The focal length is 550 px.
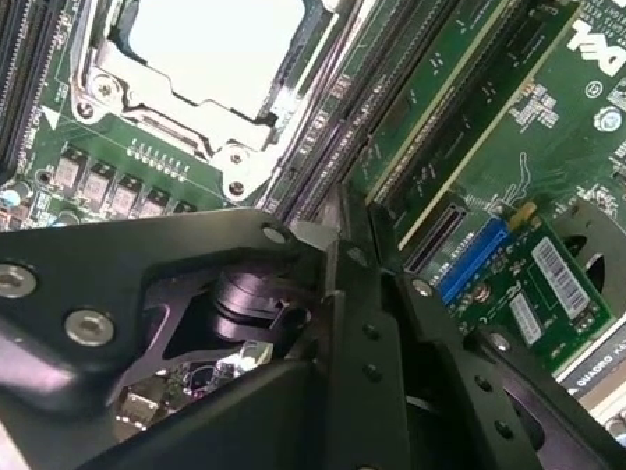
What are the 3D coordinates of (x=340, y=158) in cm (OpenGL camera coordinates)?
(0.9, 2.6, -18.6)

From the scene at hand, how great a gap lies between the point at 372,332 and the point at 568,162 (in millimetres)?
122

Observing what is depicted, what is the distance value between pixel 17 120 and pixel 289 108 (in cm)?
9.0

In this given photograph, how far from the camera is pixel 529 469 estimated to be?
0.078 metres

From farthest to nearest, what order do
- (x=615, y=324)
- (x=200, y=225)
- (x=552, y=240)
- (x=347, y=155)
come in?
(x=347, y=155) → (x=552, y=240) → (x=615, y=324) → (x=200, y=225)

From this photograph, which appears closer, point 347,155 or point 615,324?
point 615,324

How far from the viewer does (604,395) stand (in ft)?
0.710

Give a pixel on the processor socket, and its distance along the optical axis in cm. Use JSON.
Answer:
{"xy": [214, 23], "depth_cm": 16.2}

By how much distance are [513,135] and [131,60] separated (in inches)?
4.85

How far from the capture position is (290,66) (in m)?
0.169

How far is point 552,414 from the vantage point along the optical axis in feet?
0.335

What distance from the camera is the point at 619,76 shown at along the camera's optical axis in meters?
0.170

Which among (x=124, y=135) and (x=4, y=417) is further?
(x=124, y=135)

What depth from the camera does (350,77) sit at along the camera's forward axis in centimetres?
17.3

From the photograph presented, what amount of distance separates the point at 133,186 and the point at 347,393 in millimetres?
139

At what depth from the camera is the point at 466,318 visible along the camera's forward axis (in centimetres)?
18.5

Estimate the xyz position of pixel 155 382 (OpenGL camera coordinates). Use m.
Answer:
(-0.067, -0.063, -0.234)

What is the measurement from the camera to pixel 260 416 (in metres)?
0.075
